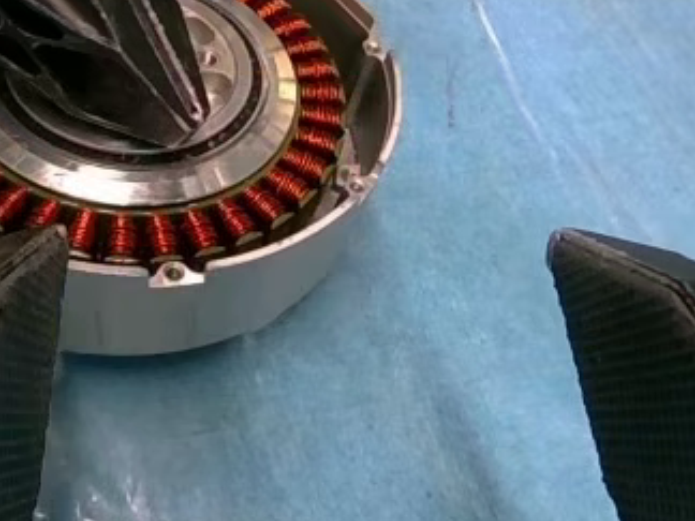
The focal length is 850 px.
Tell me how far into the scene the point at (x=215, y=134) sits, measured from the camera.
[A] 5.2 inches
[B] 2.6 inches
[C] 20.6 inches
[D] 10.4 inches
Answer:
A
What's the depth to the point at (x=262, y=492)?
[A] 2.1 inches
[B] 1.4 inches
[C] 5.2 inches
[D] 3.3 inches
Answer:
C
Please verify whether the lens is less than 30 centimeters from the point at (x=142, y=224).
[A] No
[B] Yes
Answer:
B
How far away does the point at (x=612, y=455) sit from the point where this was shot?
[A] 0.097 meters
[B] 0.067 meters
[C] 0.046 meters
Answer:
A
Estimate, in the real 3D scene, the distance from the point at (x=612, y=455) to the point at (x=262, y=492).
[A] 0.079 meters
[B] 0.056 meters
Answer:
B
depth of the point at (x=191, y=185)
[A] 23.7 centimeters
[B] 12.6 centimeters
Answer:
B
